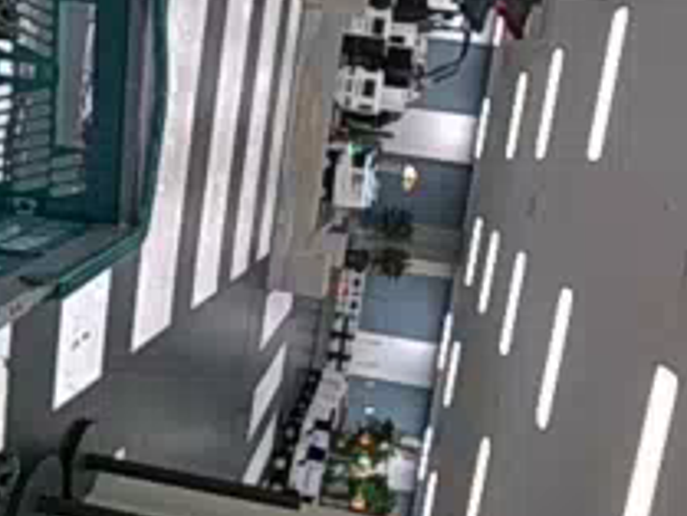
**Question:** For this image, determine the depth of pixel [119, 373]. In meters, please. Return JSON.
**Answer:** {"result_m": 3.06}

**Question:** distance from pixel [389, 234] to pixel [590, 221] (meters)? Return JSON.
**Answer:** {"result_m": 7.89}

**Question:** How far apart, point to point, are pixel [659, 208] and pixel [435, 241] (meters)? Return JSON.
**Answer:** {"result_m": 9.18}

